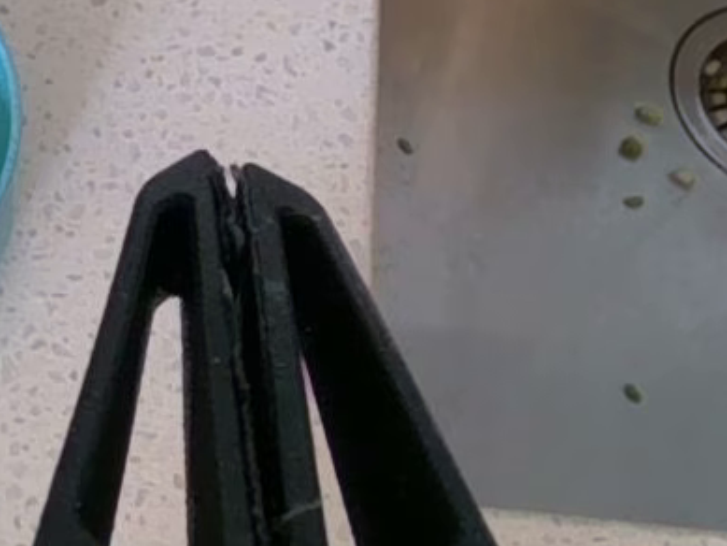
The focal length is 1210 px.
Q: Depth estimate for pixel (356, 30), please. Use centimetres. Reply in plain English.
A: In this image, the depth of pixel (356, 30) is roughly 37.7 centimetres.
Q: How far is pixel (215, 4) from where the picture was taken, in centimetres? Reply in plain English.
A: Pixel (215, 4) appears at a camera distance of 37.1 centimetres.
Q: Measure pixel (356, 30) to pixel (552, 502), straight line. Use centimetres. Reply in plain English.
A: Pixel (356, 30) and pixel (552, 502) are 29.0 centimetres apart.
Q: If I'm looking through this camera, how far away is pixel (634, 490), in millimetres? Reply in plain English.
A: Along the camera's viewing axis, pixel (634, 490) is 596 millimetres out.
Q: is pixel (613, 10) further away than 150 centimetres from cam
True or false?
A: false
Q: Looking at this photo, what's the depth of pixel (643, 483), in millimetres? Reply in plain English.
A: Relative to the camera, pixel (643, 483) sits at a depth of 599 millimetres.
